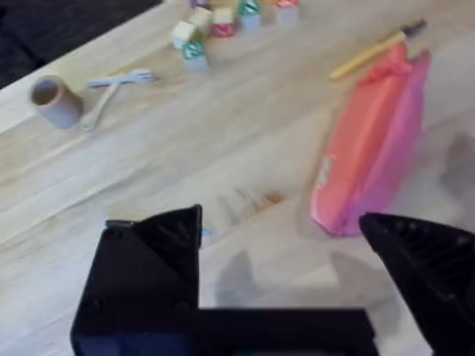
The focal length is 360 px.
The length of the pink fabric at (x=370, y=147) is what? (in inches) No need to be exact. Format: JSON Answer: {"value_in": 8}
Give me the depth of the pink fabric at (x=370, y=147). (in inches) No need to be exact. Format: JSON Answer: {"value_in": 14}
